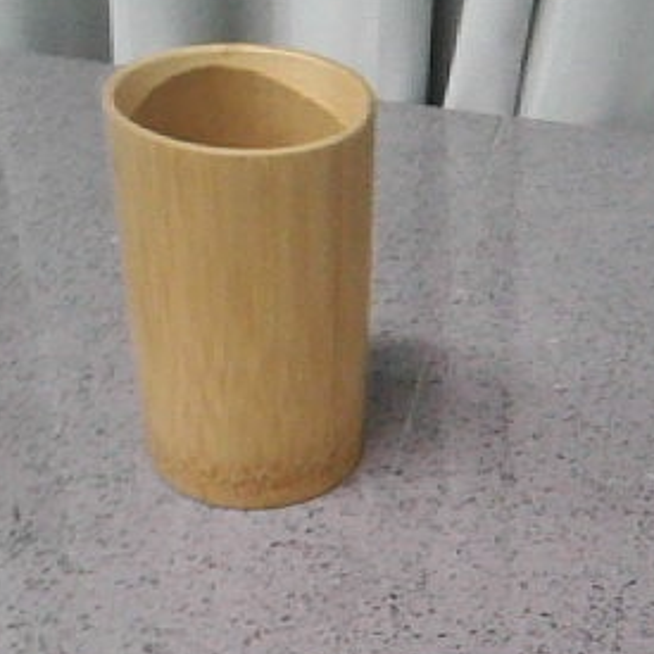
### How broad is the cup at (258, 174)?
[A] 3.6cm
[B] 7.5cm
[B] 7.5cm

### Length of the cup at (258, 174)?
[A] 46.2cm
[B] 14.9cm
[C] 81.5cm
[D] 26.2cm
[B] 14.9cm

